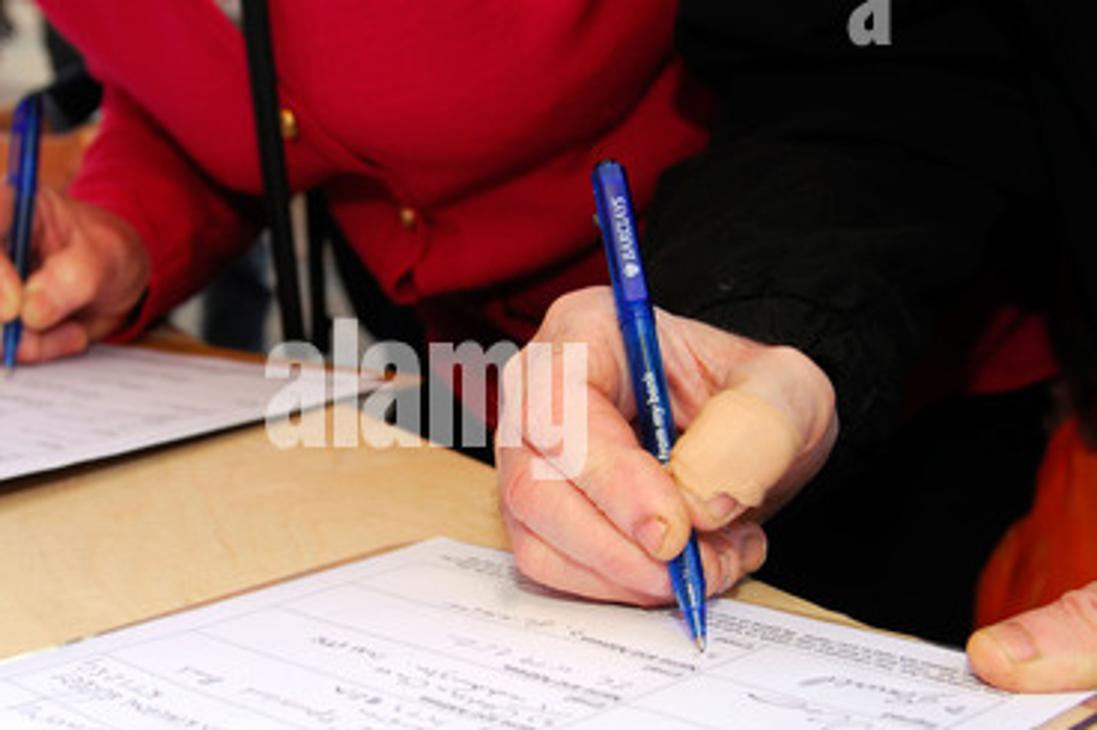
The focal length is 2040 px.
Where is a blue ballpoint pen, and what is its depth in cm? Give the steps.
Pixel: (642, 359)
Endpoints: (606, 162), (702, 645)
Apparent size = √((702 − 606)² + (645 − 162)²) = 492 px
True size ≈ 13.5 cm
Depth = focal length × true size / apparent size = 2040 × 13.5 / 492 = 56.0 cm
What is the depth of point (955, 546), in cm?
78.5
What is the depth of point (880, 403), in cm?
62.4
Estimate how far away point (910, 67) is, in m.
0.731
